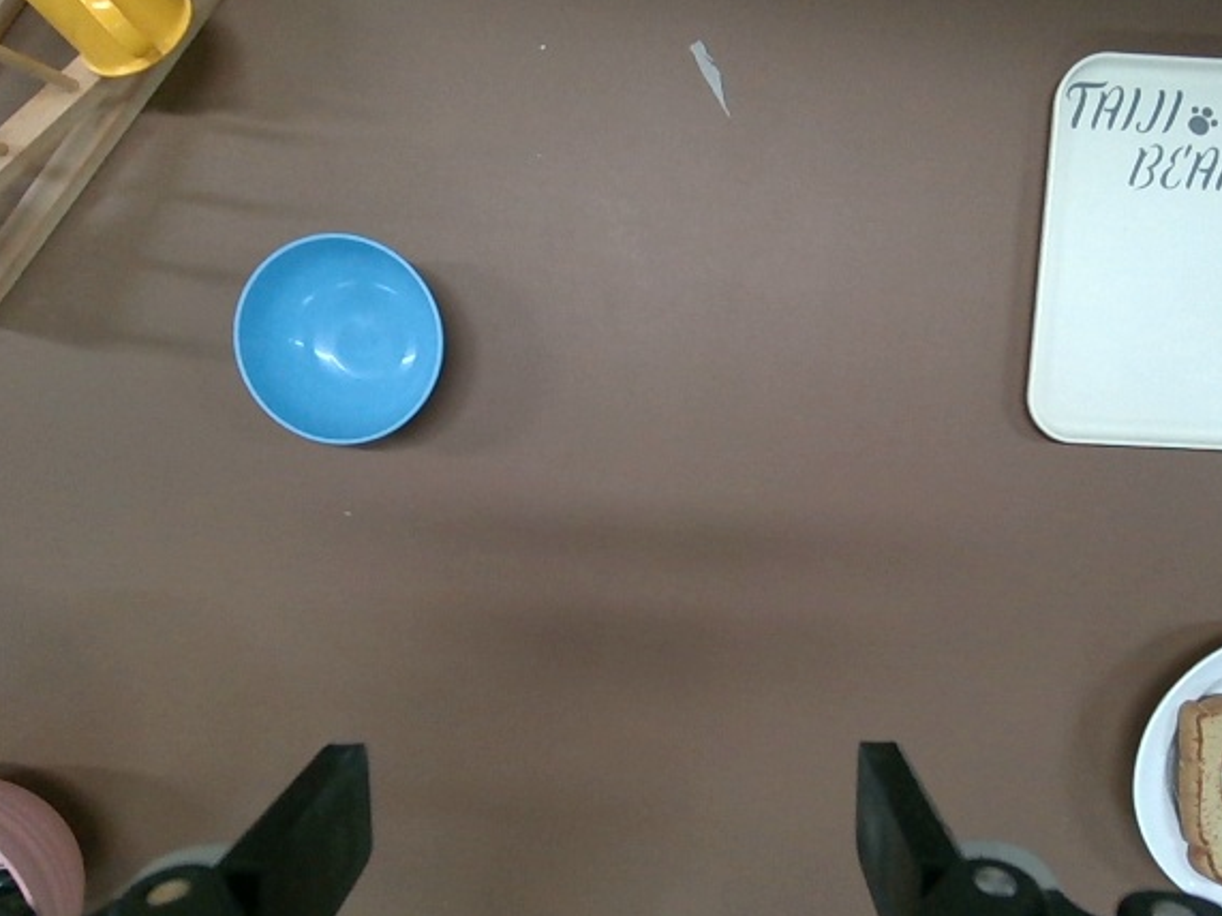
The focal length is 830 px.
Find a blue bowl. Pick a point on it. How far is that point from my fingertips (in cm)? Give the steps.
Where the fingertips would meet: pixel (616, 761), depth ≈ 16.4 cm
Blue bowl: pixel (334, 322), depth ≈ 56.5 cm
Ahead = object depth - fingertip depth = 56.5 - 16.4 = 40.1 cm
Right of the fingertips ≈ -21.7 cm
Down from the fingertips ≈ -14.8 cm
Straight-line distance = √(ahead² + right² + down²) = √(40.1² + (-21.7)² + (-14.8)²) = 47.9 cm
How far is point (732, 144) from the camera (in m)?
0.57
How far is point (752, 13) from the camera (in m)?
0.56
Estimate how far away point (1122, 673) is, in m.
0.61
